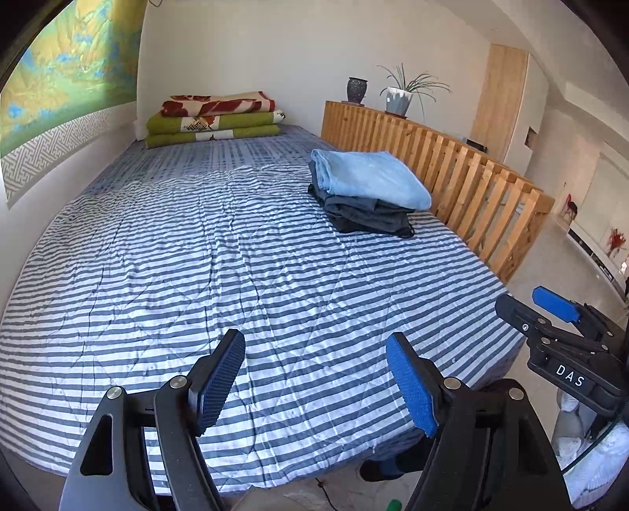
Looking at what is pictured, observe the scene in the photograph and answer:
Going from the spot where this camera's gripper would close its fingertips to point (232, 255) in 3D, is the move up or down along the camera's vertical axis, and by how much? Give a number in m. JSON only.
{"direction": "up", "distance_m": 0.060}

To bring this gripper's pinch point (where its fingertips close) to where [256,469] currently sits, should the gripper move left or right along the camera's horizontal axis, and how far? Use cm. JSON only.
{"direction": "left", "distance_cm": 7.6}

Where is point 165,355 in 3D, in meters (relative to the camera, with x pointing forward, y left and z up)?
(0.310, 0.238, -0.140)

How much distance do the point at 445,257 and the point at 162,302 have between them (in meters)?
0.681

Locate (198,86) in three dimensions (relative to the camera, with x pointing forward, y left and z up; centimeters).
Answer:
(125.4, 87.2, 133.9)

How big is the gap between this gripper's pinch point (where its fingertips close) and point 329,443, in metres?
0.240

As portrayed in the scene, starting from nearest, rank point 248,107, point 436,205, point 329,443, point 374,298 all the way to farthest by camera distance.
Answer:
point 329,443 → point 374,298 → point 436,205 → point 248,107

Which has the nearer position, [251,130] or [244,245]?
[244,245]

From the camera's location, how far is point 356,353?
36.7 cm

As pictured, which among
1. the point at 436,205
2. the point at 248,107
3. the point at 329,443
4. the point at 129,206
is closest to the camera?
the point at 329,443

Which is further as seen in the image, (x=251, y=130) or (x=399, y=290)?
(x=251, y=130)

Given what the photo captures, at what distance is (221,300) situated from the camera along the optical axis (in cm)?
40.7

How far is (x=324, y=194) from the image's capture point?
0.607 metres

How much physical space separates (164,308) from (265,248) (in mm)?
254

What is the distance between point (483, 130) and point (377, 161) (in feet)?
10.358

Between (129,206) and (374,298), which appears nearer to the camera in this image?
(374,298)

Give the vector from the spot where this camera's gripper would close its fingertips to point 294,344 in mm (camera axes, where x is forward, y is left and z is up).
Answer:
(236, 33, -88)

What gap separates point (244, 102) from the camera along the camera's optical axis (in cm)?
123.5

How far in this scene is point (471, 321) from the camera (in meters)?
0.440

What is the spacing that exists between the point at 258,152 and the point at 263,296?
0.924m

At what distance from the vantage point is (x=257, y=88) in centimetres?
145.4

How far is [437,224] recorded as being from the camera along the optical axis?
73.6 cm

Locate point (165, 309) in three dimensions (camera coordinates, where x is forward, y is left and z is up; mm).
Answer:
(368, 270, -77)

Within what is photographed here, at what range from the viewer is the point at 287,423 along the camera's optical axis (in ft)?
0.908

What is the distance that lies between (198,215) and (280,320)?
15.88 inches

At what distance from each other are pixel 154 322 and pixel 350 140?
1408 millimetres

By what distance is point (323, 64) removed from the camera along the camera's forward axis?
4.770 ft
